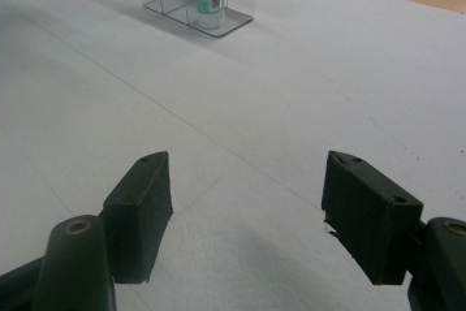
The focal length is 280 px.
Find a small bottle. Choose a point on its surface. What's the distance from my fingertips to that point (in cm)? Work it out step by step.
Where the fingertips would meet: pixel (244, 172), depth ~ 11.2 cm
Small bottle: pixel (206, 22), depth ~ 28.7 cm
Forward = object depth - fingertip depth = 28.7 - 11.2 = 17.5 cm
Right of the fingertips ~ -2.5 cm
Down from the fingertips ~ -14.2 cm
Total distance = sqrt(forward**2 + right**2 + down**2) = sqrt(17.5**2 + (-2.5)**2 + (-14.2)**2) = 22.7 cm
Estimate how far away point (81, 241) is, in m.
0.06
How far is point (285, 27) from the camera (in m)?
0.29
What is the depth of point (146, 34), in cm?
28.9
